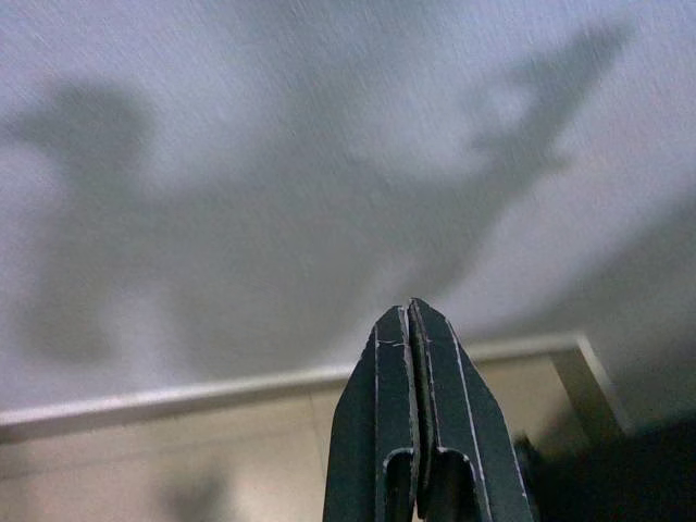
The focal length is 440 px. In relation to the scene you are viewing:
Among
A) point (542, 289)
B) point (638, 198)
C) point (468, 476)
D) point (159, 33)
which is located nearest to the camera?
point (468, 476)

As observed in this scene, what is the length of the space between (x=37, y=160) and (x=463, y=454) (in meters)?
0.299

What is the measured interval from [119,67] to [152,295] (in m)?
0.233

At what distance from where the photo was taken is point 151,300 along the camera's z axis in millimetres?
419

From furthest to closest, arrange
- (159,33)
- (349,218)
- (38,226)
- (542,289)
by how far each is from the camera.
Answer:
(542,289) → (349,218) → (38,226) → (159,33)

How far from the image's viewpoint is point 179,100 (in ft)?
0.844

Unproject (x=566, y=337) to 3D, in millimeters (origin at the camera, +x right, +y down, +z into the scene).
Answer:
(437, 160, 900)

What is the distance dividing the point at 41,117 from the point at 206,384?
49.0cm

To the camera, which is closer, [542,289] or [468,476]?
[468,476]

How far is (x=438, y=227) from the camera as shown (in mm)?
435

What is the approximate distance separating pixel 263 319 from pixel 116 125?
0.290 m

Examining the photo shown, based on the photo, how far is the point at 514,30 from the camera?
27.2 cm

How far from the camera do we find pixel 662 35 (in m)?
0.302

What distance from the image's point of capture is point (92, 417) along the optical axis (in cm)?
63.3

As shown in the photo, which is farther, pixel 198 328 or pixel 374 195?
pixel 198 328

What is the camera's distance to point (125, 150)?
27.6cm

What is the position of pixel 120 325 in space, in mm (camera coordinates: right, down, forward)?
(-232, 67, 444)

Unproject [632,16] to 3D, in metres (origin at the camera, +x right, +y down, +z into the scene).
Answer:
(0.181, -0.156, 0.284)

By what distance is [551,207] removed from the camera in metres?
0.453

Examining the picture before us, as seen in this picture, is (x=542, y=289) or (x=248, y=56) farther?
(x=542, y=289)

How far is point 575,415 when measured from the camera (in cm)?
92.4

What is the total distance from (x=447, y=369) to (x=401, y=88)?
24.2 cm

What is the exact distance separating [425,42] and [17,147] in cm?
24.6
